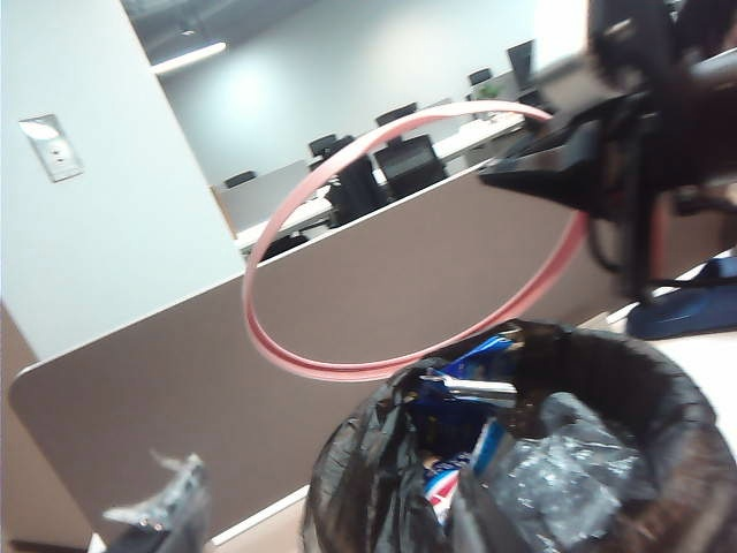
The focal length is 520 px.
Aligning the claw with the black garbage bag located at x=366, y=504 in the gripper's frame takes 0.1 inches right and 6.7 inches down.
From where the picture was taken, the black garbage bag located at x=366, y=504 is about 11.4 inches away.
